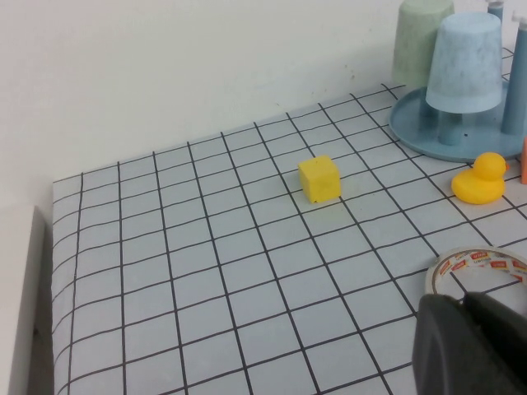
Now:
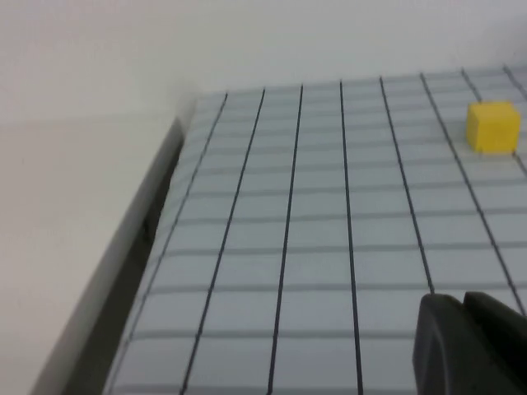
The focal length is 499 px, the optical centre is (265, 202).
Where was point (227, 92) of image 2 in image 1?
[82, 171]
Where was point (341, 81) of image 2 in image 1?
[188, 141]
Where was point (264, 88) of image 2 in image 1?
[118, 160]
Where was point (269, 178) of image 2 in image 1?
[148, 266]
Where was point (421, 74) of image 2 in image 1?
[254, 122]
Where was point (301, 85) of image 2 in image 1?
[153, 151]
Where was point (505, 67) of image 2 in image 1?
[319, 104]
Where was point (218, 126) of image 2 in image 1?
[83, 215]
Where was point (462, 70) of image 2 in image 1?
[286, 113]
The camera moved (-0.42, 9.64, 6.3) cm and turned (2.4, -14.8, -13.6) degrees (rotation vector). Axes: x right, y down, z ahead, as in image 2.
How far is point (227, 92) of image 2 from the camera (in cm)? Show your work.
Match in image 1: (82, 171)
Lens distortion: small
With the camera's turn undone = (82, 171) rotated by (-2.4, 14.8, 13.6) degrees = (227, 168)
Shift in y = 168 - 92 = 76 px
Pixels from centre = 168 - 202 = -34 px
Depth = (focal length * move down - pixels from centre * move ahead) / shift = (499 * 9.64 - (-34) * 6.3) / 76 = (4810.36 - (-214.2)) / 76 = 5024.56 / 76 = 66.1 cm
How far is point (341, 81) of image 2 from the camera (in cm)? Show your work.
Match in image 1: (188, 141)
Lens distortion: small
With the camera's turn undone = (188, 141) rotated by (-2.4, 14.8, 13.6) degrees = (330, 161)
Shift in y = 161 - 81 = 80 px
Pixels from centre = 161 - 202 = -41 px
Depth = (focal length * move down - pixels from centre * move ahead) / shift = (499 * 9.64 - (-41) * 6.3) / 80 = (4810.36 - (-258.3)) / 80 = 5068.66 / 80 = 63.4 cm
